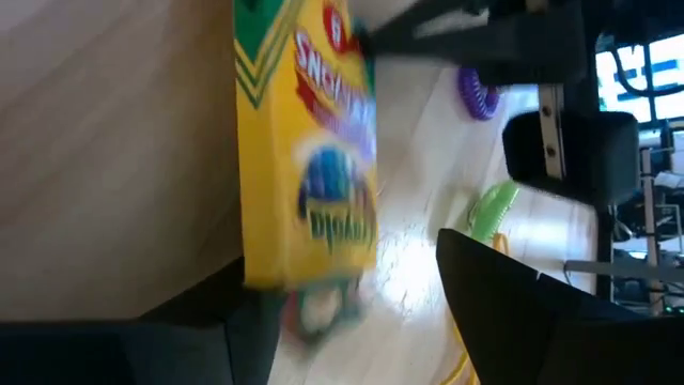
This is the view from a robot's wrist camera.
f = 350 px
What's the straight distance from the spot at (378, 292) over to the spot at (203, 185)?
a. 8 cm b. 13 cm
Answer: a. 8 cm
What's the distance to the spot at (216, 92) from the camera position?
a. 9 cm b. 5 cm
Answer: a. 9 cm
If I'm looking through this camera, how far away is the spot at (300, 362)?
a. 10 cm b. 6 cm c. 4 cm d. 17 cm
Answer: a. 10 cm
Find the depth of the spot at (496, 270).
a. 8 cm b. 15 cm
Answer: a. 8 cm
How do the spot at (378, 292) and the spot at (213, 31) compare, which is closer to the camera?
a. the spot at (378, 292) b. the spot at (213, 31)
Answer: b. the spot at (213, 31)
how far apart the spot at (72, 141) and the spot at (216, 92)
a. 5 cm b. 3 cm
Answer: b. 3 cm
What's the camera depth reading for the spot at (72, 141)?
a. 11 cm b. 7 cm
Answer: b. 7 cm
distance from camera to the spot at (203, 185)?
a. 8 cm b. 3 cm c. 5 cm
Answer: a. 8 cm
